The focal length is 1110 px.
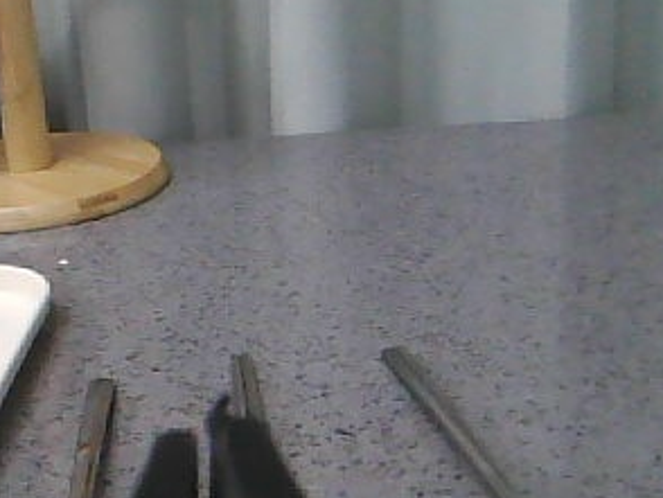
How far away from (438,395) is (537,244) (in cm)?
14.6

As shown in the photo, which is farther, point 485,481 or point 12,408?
point 12,408

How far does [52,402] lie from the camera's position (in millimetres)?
368

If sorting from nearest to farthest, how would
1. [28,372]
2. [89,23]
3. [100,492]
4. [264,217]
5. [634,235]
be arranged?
[100,492] → [28,372] → [634,235] → [264,217] → [89,23]

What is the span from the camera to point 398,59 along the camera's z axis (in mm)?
687

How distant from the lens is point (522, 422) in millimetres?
354

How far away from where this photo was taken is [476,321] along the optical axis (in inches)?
16.61

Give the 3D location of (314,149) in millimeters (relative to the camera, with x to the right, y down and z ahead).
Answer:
(-10, -57, 645)

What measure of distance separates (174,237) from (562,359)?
19.7 centimetres

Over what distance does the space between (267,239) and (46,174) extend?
0.14 metres

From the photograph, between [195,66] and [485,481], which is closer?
[485,481]

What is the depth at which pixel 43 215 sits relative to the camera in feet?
1.74

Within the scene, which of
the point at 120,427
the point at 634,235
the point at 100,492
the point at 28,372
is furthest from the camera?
the point at 634,235

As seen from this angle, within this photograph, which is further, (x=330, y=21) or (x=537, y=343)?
(x=330, y=21)

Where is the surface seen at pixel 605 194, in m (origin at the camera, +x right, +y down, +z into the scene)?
(0.129, -0.026, 0.551)

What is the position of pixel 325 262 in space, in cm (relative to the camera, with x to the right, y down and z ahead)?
(-0.3, 0.6, 48.1)

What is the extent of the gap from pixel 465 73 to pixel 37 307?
36.0 cm

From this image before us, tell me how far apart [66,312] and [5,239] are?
9.8cm

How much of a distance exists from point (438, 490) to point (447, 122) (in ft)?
1.32

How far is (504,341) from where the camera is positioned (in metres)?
0.41

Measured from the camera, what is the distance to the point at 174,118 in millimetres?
679

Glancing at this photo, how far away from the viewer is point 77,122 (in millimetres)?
681

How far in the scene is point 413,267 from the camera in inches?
18.60
